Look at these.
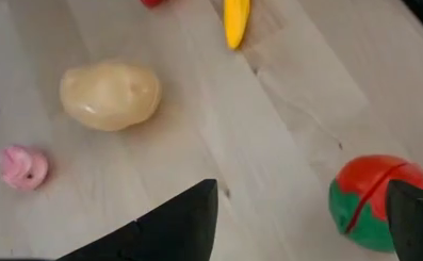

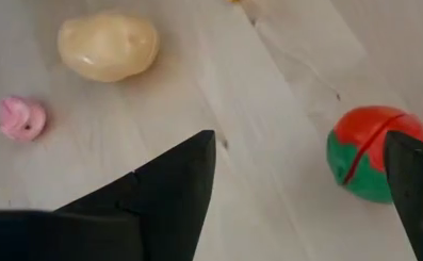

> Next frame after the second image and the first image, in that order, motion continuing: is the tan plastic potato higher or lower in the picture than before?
Lower.
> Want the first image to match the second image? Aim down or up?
Down.
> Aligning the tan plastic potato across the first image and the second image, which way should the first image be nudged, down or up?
Up.
